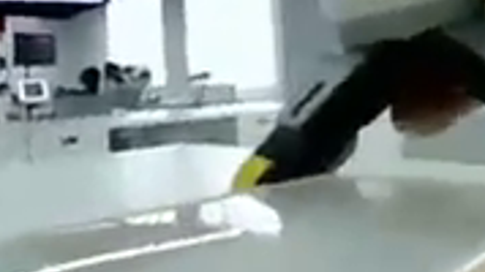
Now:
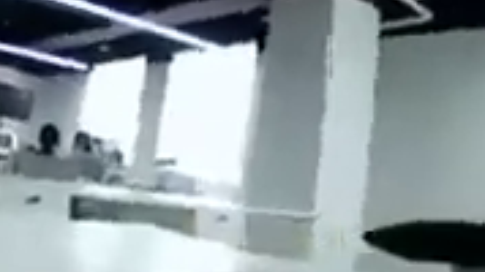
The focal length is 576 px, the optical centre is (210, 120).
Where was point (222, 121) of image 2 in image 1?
[246, 25]
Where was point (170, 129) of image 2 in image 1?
[196, 43]
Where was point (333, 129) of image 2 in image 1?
hidden
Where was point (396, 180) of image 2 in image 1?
hidden
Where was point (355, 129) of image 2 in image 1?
hidden
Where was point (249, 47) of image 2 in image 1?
out of view
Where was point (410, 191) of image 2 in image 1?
hidden
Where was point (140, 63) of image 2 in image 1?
out of view
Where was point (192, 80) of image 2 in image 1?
out of view
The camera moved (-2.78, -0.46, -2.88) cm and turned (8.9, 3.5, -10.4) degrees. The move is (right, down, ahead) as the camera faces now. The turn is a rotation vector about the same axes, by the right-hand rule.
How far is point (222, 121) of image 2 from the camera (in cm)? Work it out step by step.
Same point in image 1: (246, 25)
Lens distortion: small
Corrected for the turn = (246, 25) rotated by (-8.9, -3.5, 10.4) degrees = (219, 120)
Parallax in x = 219 - 222 = -3 px, too small to triangulate
Depth ≈ 571.2 cm
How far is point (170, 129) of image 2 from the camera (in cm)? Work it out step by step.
Same point in image 1: (196, 43)
Lens distortion: small
Corrected for the turn = (196, 43) rotated by (-8.9, -3.5, 10.4) degrees = (167, 128)
Parallax in x = 167 - 170 = -3 px, too small to triangulate
Depth ≈ 602.5 cm
